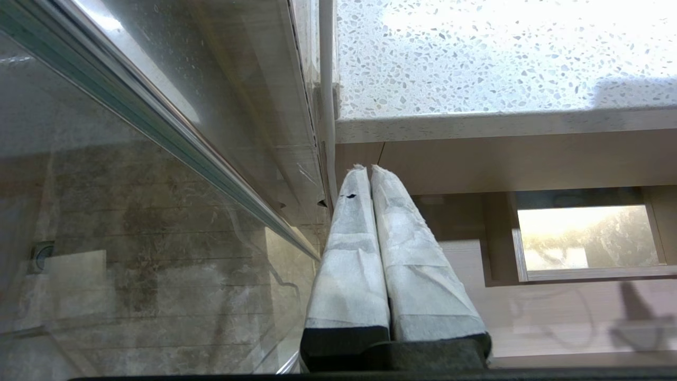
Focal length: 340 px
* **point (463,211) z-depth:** 30.0 in
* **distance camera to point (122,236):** 38.4 in
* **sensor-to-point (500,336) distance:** 28.2 in
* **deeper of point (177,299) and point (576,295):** point (177,299)
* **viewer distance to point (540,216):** 31.5 in
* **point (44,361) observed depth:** 35.7 in
